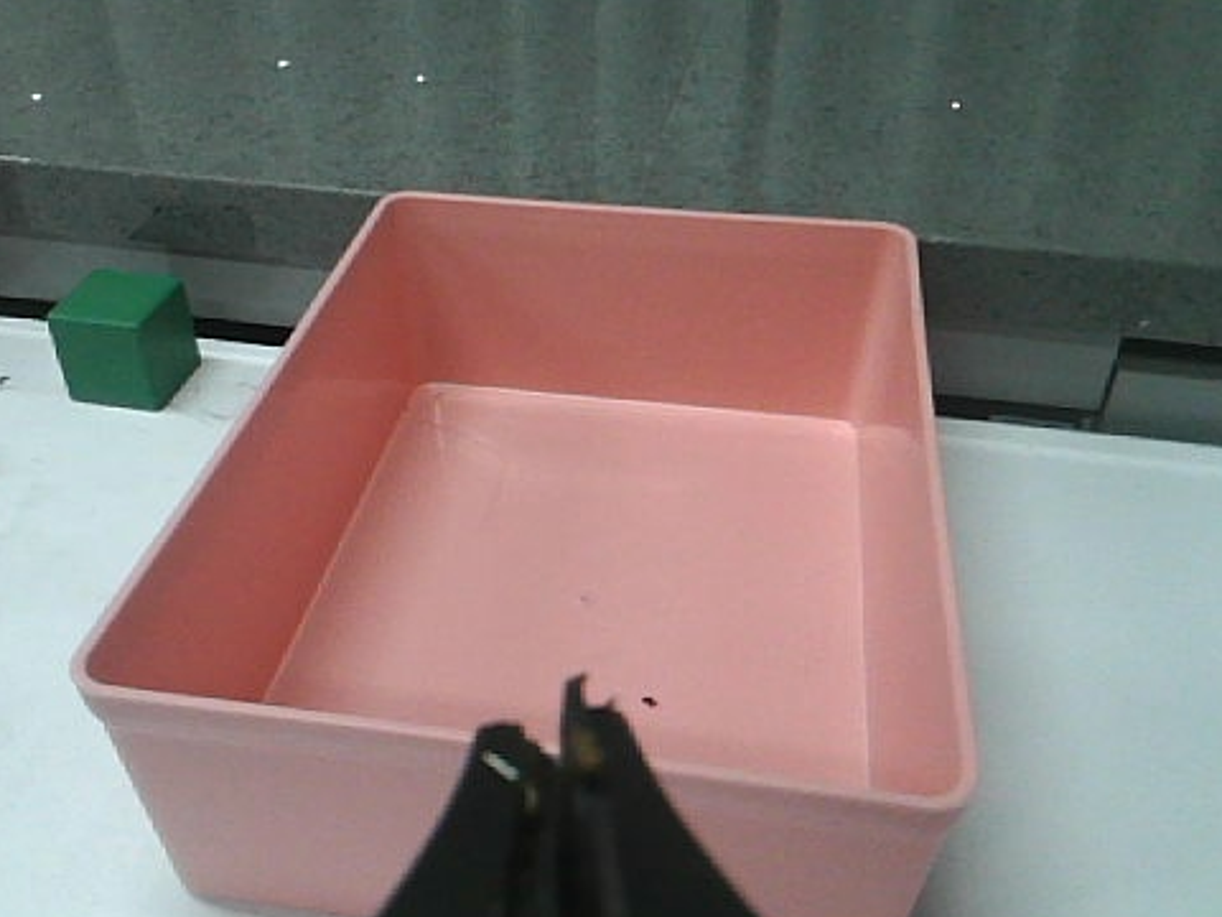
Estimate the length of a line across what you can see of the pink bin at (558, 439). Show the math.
Physical span ≈ 23.5 cm
Edges: (180, 507), (956, 621)
Span in the image = √((956 − 180)² + (621 − 507)²) = 784 px
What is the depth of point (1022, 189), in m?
0.593
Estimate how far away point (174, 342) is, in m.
0.624
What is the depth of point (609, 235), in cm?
56.2
